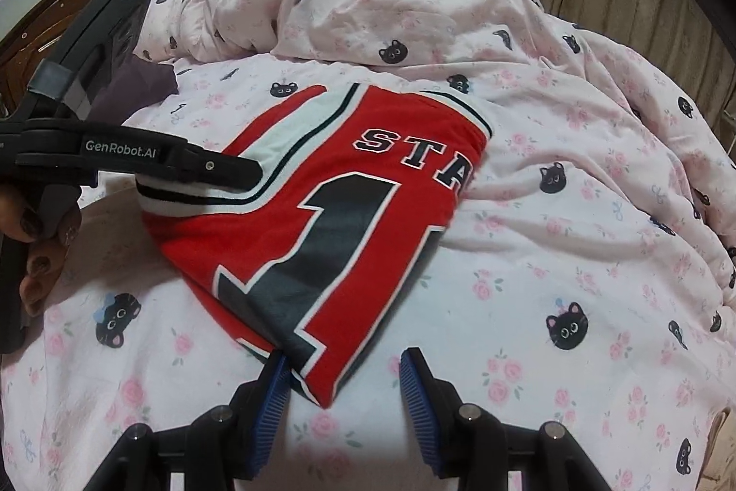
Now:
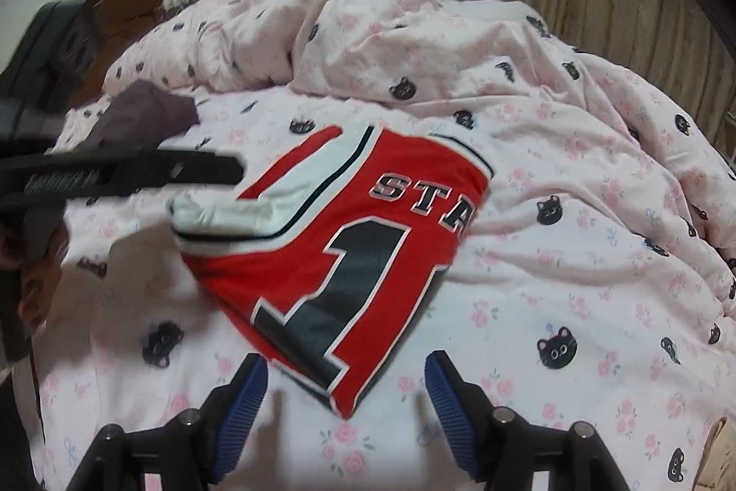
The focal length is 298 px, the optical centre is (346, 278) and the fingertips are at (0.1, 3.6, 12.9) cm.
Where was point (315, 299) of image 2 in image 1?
[285, 263]
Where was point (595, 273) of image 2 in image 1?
[605, 245]
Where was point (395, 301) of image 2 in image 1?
[381, 265]
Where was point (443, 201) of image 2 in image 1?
[438, 157]
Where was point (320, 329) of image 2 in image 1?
[290, 300]
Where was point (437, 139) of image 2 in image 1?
[430, 96]
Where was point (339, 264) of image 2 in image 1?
[315, 223]
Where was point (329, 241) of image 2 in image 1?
[304, 199]
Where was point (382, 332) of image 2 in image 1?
[366, 303]
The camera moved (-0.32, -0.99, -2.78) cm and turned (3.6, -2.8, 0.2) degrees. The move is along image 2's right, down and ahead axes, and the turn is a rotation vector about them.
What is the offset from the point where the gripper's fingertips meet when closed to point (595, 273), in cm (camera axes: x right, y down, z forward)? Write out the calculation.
Match in image 1: (605, 245)
Lens distortion: too large to triangulate
Depth ≈ 17.9 cm
Right of the camera ≈ 20.3 cm
Down from the camera ≈ -0.4 cm
From the fingertips = (right, down, depth) − fingertips = (20.3, -0.4, 17.9) − (0.1, 3.6, 12.9) = (20.2, -4.0, 5.0) cm
Between the fingers? no
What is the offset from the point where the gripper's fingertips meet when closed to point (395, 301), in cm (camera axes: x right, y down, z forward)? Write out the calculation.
Match in image 1: (381, 265)
Lens distortion: small
Corrected for the turn = (381, 265) rotated by (-3.6, 2.8, -0.2) degrees = (396, 284)
Shift in y = 284 − 301 = -17 px
Pixels from centre = 284 − 278 = 6 px
Depth = (focal length × move down − pixels from centre × move ahead) ÷ shift = (298 × (-0.99) − 6 × (-2.78)) ÷ (-17) = (-295.02 − (-16.68)) ÷ (-17) = -278.34 ÷ (-17) = 16.4 cm
Right of the camera = (x − centre x) × depth ÷ focal length = (395 − 346) × 16.4 ÷ 298 = 2.7 cm
Down from the camera = (y − centre y) × depth ÷ focal length = (301 − 278) × 16.4 ÷ 298 = 1.3 cm
From the fingertips = (right, down, depth) − fingertips = (2.7, 1.3, 16.4) − (0.1, 3.6, 12.9) = (2.6, -2.3, 3.5) cm
Between the fingers? no
